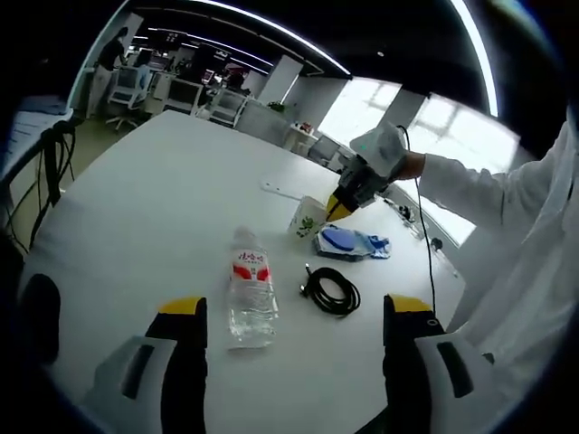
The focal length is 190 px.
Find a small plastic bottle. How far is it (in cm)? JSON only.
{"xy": [251, 306], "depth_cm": 18.6}
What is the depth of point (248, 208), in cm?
41.4
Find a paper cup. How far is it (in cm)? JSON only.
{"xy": [308, 221], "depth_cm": 35.1}
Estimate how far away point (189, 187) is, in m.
0.356
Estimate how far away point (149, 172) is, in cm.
31.6
